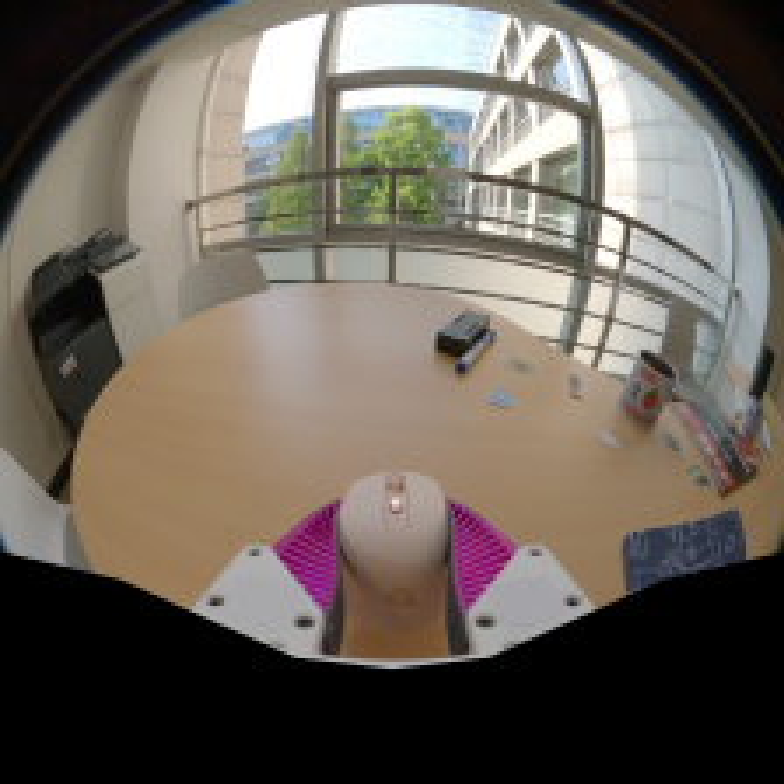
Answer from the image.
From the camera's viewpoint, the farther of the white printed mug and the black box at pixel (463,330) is the black box.
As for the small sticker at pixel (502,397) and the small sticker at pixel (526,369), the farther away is the small sticker at pixel (526,369).
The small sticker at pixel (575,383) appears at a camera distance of 0.395 m.
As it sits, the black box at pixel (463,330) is 0.035 m tall.
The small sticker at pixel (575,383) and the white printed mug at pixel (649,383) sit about 0.123 m from each other.
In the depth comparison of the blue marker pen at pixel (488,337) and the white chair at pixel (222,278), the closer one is the blue marker pen.
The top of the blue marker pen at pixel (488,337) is 0.016 m above the tabletop.
